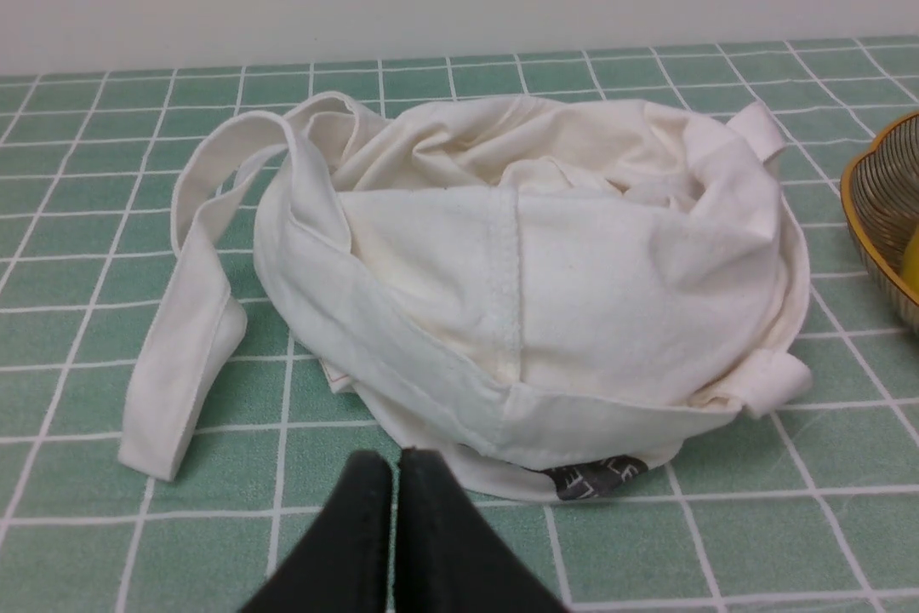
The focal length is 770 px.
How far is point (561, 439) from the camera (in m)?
0.25
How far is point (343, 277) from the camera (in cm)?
26.3
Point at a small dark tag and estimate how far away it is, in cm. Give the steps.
Position in the image: (594, 478)
Edges: (555, 486), (648, 469)
Size in the image = √((648 − 555)² + (486 − 469)²) = 95 px
Physical size ≈ 3.3 cm
Depth = focal length × physical size ÷ size in the image = 770 × 3.3 ÷ 95 = 26.7 cm
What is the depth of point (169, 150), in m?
0.45
